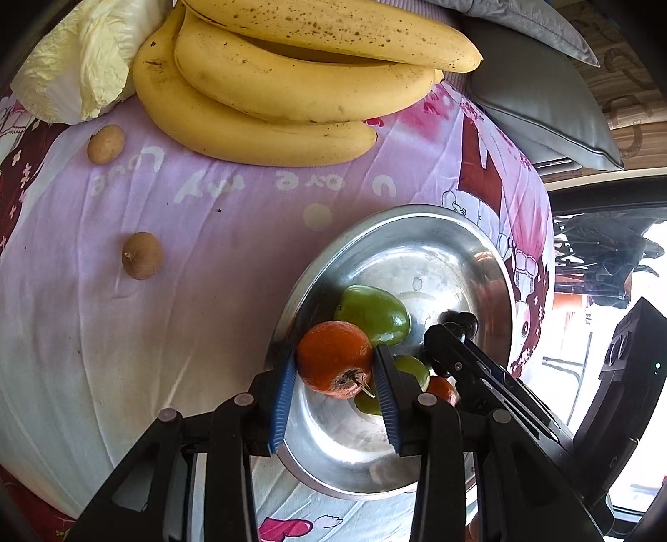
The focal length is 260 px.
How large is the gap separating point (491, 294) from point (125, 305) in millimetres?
292

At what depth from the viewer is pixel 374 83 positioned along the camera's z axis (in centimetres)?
10.8

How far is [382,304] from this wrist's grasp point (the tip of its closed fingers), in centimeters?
4.2

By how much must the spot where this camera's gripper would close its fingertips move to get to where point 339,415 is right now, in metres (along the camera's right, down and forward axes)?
(0.006, 0.062, 0.045)

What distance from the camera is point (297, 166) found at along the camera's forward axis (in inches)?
6.04

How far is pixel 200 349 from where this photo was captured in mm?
136

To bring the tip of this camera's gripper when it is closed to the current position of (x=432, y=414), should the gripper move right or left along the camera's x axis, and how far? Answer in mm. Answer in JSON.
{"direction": "right", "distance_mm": 31}

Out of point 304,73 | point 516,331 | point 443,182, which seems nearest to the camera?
point 304,73

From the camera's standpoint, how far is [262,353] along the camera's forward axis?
15.1 centimetres

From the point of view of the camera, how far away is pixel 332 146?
0.147 meters

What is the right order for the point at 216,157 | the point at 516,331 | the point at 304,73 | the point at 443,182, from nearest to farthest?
the point at 304,73
the point at 216,157
the point at 443,182
the point at 516,331

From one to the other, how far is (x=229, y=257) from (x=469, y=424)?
144 millimetres

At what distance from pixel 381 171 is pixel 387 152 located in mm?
20

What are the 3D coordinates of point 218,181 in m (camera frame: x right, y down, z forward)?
(-0.071, -0.065, 0.138)

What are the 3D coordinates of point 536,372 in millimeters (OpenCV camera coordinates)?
(327, 139, 296)

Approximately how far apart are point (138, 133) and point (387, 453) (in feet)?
1.052

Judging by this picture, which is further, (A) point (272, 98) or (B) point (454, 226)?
(B) point (454, 226)

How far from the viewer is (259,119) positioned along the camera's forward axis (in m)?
0.118

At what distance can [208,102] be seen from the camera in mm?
101

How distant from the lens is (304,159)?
149 millimetres

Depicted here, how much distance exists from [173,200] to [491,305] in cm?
27.7

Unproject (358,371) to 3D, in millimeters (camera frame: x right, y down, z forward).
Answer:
(12, 39, 111)

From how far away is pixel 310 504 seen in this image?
16.2 cm

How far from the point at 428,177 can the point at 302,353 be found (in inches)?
7.12

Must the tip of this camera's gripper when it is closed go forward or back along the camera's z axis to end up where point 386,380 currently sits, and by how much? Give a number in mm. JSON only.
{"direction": "back", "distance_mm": 40}

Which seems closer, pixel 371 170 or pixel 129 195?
pixel 129 195
